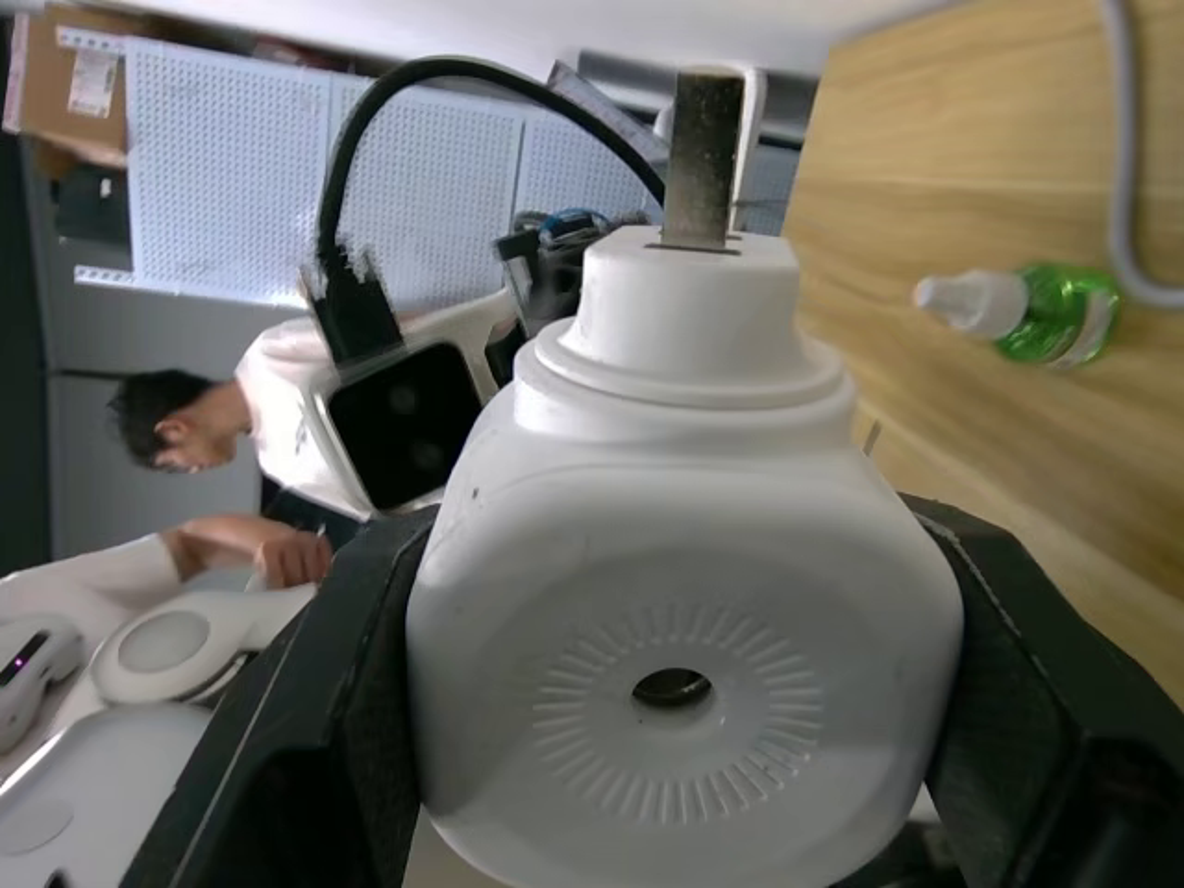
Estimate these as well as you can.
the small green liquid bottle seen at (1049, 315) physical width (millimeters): 37
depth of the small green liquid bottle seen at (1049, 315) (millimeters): 301
